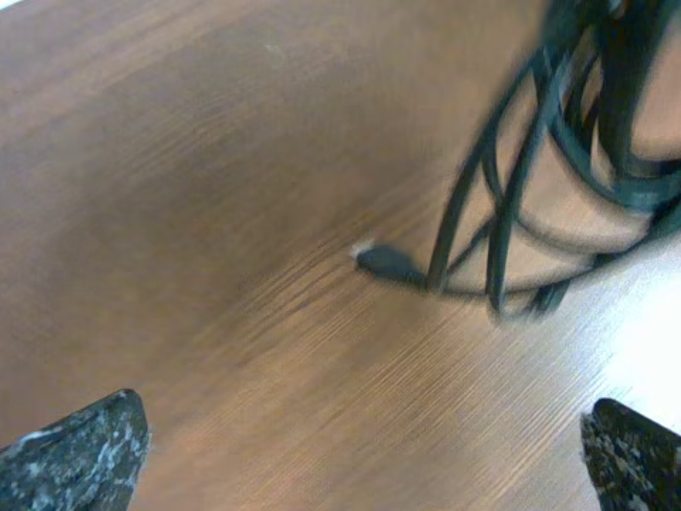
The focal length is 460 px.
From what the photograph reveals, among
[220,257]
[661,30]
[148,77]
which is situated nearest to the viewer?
[661,30]

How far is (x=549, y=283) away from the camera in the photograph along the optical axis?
13.13 inches

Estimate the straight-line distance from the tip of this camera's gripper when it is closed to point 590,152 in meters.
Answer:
0.11

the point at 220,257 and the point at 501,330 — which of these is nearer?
the point at 501,330

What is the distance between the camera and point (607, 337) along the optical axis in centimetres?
31.7

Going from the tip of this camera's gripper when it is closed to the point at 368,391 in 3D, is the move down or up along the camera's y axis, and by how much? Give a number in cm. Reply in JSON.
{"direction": "down", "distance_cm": 5.7}

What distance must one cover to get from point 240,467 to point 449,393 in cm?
14.1

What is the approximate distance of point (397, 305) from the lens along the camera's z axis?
329mm

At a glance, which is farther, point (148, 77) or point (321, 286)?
point (148, 77)

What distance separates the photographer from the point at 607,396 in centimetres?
30.1

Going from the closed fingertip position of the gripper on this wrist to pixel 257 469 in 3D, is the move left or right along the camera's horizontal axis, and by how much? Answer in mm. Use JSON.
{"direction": "left", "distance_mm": 58}

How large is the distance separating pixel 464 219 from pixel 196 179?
0.701 feet

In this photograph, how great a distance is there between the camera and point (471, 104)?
1.311 ft

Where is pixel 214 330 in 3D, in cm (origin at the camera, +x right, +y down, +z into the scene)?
(-8.6, 5.2, 32.5)

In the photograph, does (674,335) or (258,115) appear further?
(258,115)

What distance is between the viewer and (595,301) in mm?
327

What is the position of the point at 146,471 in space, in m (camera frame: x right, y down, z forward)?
(-0.119, 0.133, 0.291)

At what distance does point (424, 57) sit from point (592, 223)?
212 mm

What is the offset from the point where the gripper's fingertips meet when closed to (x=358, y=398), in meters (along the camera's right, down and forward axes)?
(0.006, 0.061, 0.210)

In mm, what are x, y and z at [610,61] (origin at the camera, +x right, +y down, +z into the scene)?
(78, -56, 126)

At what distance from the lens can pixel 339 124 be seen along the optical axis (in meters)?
0.39

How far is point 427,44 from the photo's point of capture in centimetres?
42.8

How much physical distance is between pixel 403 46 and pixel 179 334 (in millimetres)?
319

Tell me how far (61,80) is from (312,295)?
0.30 m

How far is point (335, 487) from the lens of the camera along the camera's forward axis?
284 mm

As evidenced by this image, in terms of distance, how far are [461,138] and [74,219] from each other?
1.025 feet

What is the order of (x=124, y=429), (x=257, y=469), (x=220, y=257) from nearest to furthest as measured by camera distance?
(x=124, y=429) → (x=257, y=469) → (x=220, y=257)
